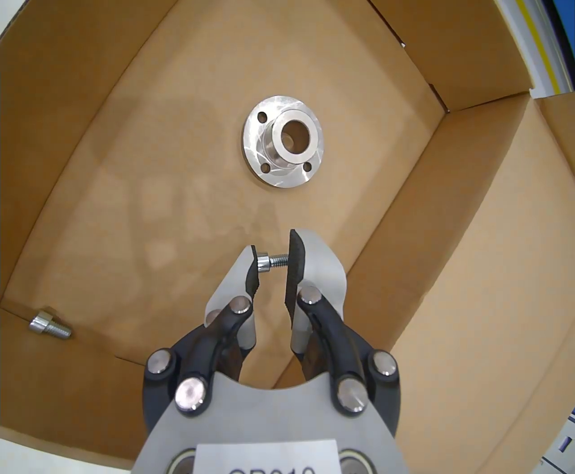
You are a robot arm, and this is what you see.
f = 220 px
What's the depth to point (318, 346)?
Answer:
around 7.4 centimetres
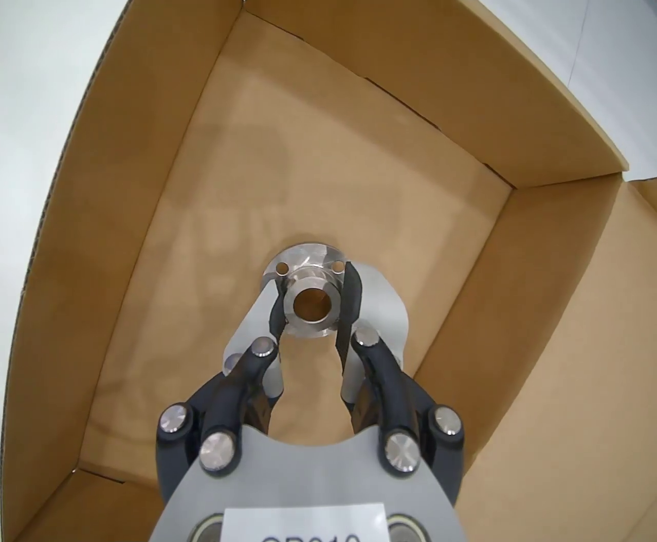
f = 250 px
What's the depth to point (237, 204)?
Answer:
around 13.9 centimetres
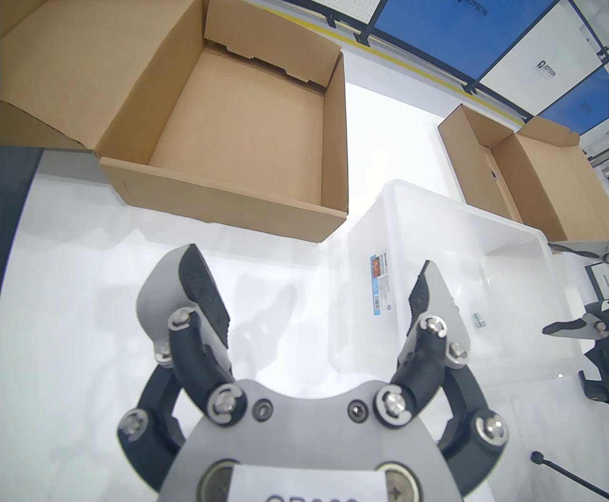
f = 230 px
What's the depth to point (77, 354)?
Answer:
around 17.3 centimetres
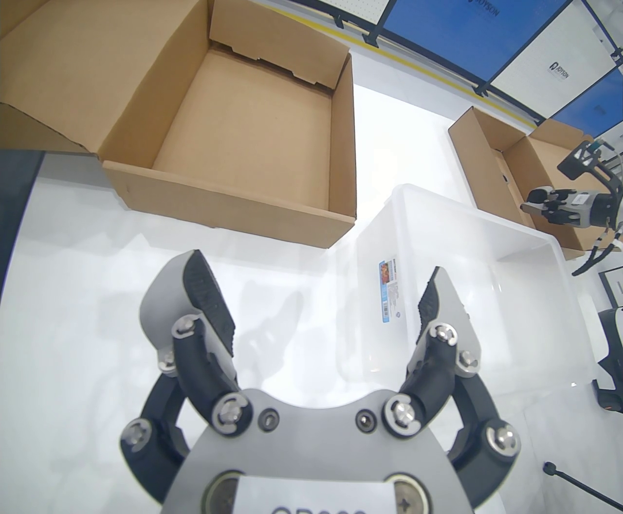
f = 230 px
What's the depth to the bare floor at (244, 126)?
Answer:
around 31.2 centimetres
